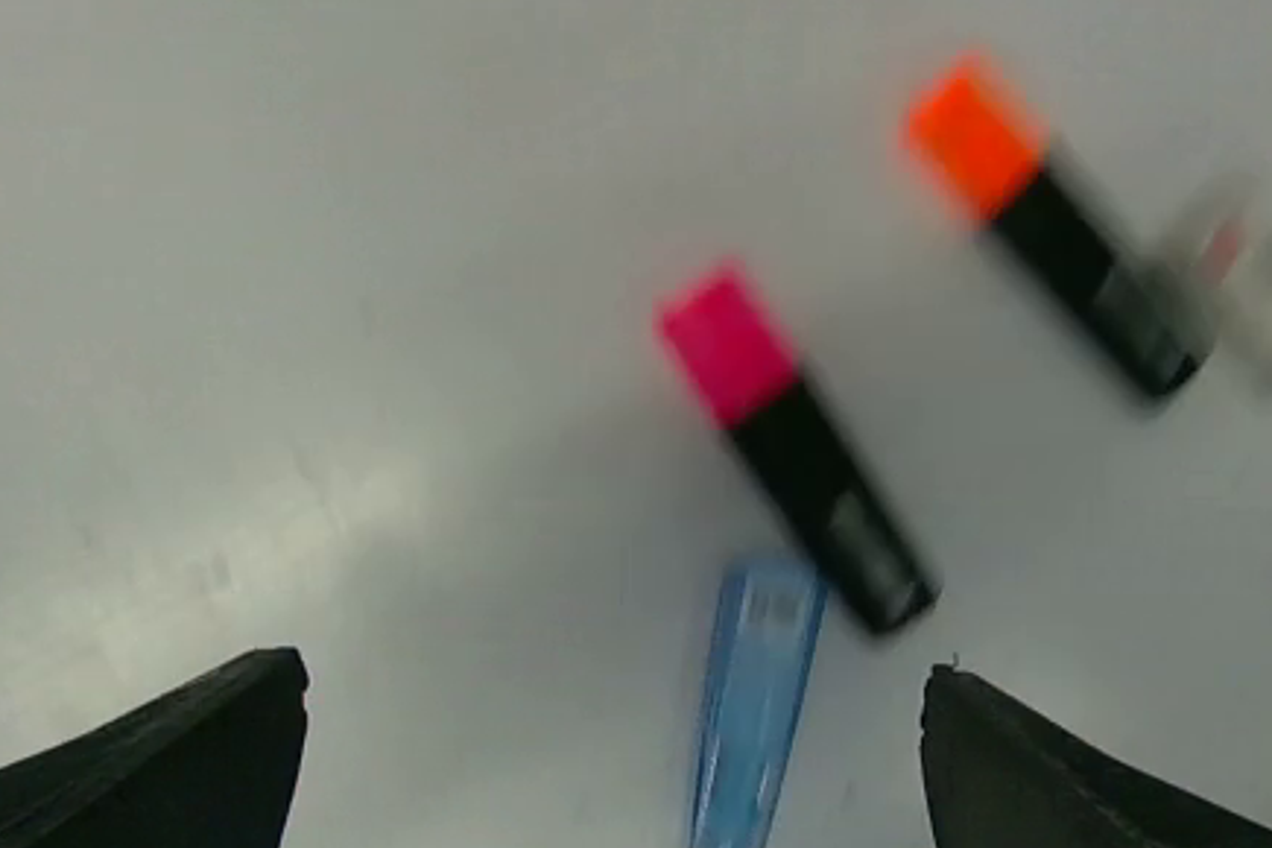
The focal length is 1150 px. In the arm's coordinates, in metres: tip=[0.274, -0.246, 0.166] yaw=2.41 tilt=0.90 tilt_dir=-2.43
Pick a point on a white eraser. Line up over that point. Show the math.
White eraser: at (1267, 285)
Where the gripper would land: (536, 622)
Gap right in the image ~ 0.193 m
Gap up in the image ~ 0.092 m
Image right, in the arm's axes = (cos(yaw), sin(yaw)) = (cos(2.41), sin(2.41)) = (-0.744, 0.668)
Image up, in the arm's axes = (-sin(yaw), cos(yaw)) = (-0.668, -0.744)
Move = gap right * image right + gap up * image up = 0.193 * (-0.744, 0.668) + 0.092 * (-0.668, -0.744) = (-0.205, 0.060) m
Target = tip + move = (0.274, -0.246) + (-0.205, 0.060) = (0.069, -0.186) m
Distance to move = sqrt((-0.205)**2 + 0.060**2) = 0.214 m
Lined up before the move (within 0.02 m)? 0.214 >= 0.02, so no
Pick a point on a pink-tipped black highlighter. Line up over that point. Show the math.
Pink-tipped black highlighter: at (793, 445)
Where the gripper would land: (536, 622)
Gap right in the image ~ 0.063 m
Gap up in the image ~ 0.046 m
Image right, in the arm's axes = (cos(yaw), sin(yaw)) = (cos(2.41), sin(2.41)) = (-0.744, 0.668)
Image up, in the arm's axes = (-sin(yaw), cos(yaw)) = (-0.668, -0.744)
Move = gap right * image right + gap up * image up = 0.063 * (-0.744, 0.668) + 0.046 * (-0.668, -0.744) = (-0.078, 0.008) m
Target = tip + move = (0.274, -0.246) + (-0.078, 0.008) = (0.196, -0.238) m
Distance to move = sqrt((-0.078)**2 + 0.008**2) = 0.078 m
Lined up before the move (within 0.02 m)? 0.078 >= 0.02, so no
